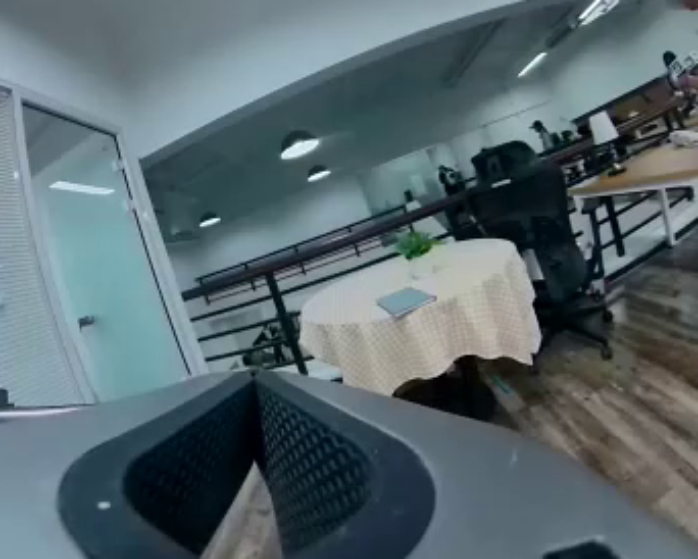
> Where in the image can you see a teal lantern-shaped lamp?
There isn't a teal lantern-shaped lamp in this view.
> please estimate depth for the notebook
Reply in plain English.
The notebook is at a depth of 1.08 m.
